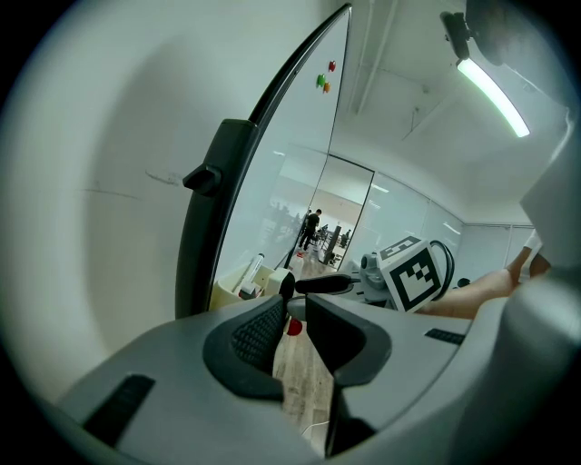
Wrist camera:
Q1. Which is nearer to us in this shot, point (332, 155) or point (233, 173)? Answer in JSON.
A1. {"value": "point (233, 173)"}

